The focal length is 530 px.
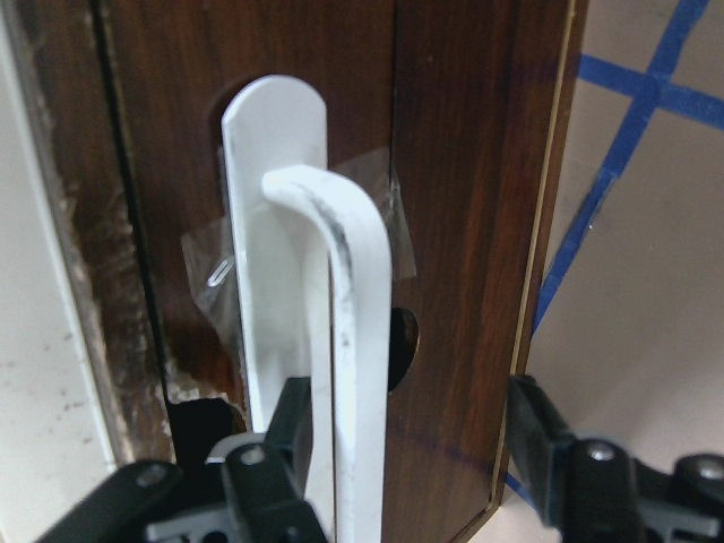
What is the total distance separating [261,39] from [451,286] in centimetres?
12.4

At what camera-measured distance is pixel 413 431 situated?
230mm

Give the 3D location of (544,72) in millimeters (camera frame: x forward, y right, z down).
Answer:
(209, 69, -78)

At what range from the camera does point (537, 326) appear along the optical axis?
10.96 inches

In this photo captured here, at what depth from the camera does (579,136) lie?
233mm

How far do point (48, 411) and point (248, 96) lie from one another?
0.084 metres

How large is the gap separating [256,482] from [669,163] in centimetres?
19.8

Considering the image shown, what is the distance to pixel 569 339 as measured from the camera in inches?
10.53

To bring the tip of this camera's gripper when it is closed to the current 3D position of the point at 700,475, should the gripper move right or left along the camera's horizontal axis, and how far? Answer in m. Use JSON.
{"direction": "right", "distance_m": 0.049}

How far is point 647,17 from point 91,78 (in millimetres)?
198

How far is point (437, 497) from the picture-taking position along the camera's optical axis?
0.882ft

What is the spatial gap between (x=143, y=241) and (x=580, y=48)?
0.634 feet

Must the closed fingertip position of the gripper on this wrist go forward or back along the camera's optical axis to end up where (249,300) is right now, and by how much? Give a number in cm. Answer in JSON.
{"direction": "back", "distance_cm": 2.5}

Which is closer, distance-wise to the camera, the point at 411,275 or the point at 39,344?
the point at 39,344

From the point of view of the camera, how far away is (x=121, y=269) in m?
0.113

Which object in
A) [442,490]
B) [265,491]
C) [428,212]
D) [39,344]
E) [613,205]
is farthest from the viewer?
[442,490]

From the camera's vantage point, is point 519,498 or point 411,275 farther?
point 519,498

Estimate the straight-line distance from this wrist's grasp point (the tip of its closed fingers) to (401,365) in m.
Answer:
0.049

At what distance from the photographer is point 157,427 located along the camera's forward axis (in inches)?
5.20

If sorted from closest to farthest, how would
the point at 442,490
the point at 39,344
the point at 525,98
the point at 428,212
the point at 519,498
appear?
1. the point at 39,344
2. the point at 428,212
3. the point at 525,98
4. the point at 442,490
5. the point at 519,498

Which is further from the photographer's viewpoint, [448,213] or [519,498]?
[519,498]

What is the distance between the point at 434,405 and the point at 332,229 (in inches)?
5.74

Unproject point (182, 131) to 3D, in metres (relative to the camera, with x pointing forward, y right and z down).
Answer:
(0.113, -0.040, -0.029)

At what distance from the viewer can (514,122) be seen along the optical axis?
0.205 m

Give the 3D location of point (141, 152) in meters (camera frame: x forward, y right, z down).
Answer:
(0.108, -0.047, -0.024)

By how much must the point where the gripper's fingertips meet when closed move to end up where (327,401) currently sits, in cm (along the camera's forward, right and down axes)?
(0.8, -2.5, 0.3)

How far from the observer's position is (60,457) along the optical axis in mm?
125
